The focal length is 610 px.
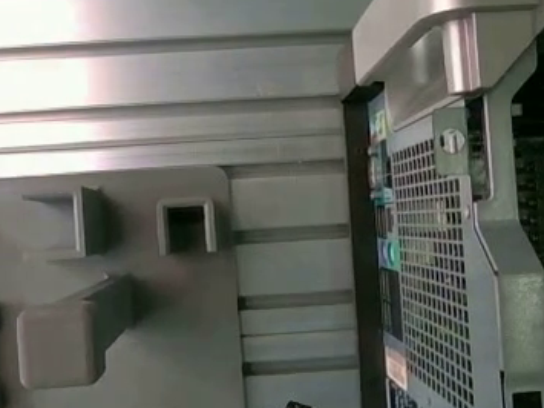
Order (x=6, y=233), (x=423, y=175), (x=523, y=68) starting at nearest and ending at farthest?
(x=523, y=68) < (x=423, y=175) < (x=6, y=233)

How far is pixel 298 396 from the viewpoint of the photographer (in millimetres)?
368

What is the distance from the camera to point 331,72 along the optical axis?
374 millimetres

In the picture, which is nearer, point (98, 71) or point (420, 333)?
point (420, 333)

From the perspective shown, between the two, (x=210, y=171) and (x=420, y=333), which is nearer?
(x=420, y=333)

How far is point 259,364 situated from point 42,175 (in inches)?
6.85

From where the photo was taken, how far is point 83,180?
0.36m

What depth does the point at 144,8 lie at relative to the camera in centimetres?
36.7

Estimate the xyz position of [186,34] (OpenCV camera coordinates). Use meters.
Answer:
(-0.053, -0.104, 0.369)

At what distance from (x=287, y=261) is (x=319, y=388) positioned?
0.260ft

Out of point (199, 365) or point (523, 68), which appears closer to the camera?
point (523, 68)

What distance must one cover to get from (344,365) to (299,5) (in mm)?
221

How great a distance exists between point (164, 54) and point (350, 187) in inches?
5.43

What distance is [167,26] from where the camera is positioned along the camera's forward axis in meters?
0.37

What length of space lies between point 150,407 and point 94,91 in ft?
0.63

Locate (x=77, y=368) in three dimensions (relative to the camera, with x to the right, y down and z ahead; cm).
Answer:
(-7.1, 6.0, 21.7)

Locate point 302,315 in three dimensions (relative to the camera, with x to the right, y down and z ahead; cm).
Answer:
(1.8, 6.7, 37.0)

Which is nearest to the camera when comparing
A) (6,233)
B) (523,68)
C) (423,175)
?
(523,68)

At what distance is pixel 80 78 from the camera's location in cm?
36.3

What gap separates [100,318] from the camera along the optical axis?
22.8 cm

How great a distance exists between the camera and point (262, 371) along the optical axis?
369mm

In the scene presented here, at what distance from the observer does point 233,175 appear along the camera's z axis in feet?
1.21

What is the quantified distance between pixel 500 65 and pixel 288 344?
217 millimetres
